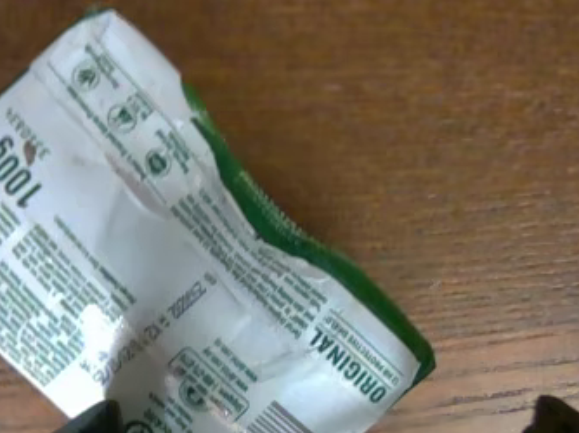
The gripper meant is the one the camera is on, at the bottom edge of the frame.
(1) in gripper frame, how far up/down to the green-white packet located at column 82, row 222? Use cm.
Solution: Up 3.4cm.
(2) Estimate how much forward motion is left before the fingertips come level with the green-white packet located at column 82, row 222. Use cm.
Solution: About 1.1cm.
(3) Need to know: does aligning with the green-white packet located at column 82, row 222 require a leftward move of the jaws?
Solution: Yes.
